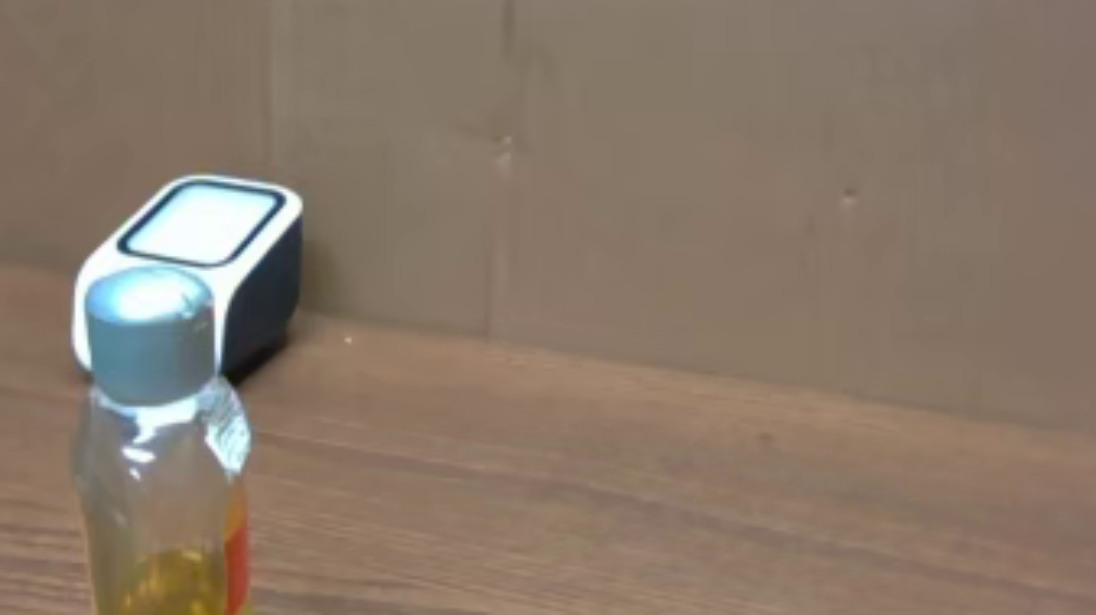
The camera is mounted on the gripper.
1. A scan reads the image's pixels row by row starting from the top. Which does it reach first, the bottle at (164, 444) or the silver cap at (147, 304)?
the silver cap
2. If the robot turns its camera a little to the right, does the silver cap at (147, 304) move toward the middle of the view?
no
3. If the image were rotated 180 degrees, which side would the silver cap at (147, 304) be on, left or right?
right
